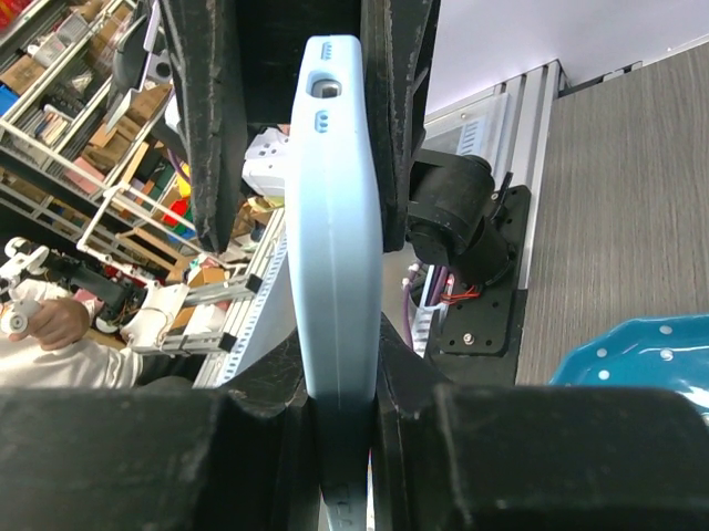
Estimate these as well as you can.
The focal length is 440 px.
Which is the more distant of the point at [288, 112] and the phone seen at [331, 221]? -> the point at [288, 112]
How far away does the point at [603, 141] sit from the point where this was shot? -> 44.5 cm
Let me check the distance from the phone seen at [331, 221] to the point at [512, 196]. -> 46.7 cm
